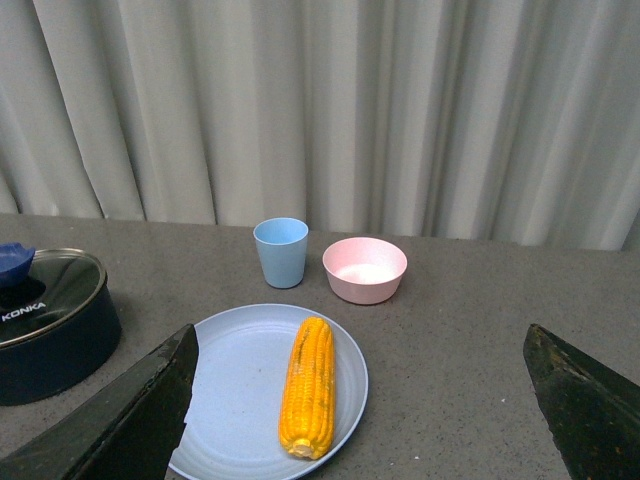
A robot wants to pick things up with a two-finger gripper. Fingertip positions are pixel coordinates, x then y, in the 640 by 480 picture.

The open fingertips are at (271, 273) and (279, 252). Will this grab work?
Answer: Yes

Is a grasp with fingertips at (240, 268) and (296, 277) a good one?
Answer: No

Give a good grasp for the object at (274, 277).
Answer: [[251, 260], [313, 258]]

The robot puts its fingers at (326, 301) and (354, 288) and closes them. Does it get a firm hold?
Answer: Yes

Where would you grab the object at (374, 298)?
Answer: [[377, 276], [419, 279]]

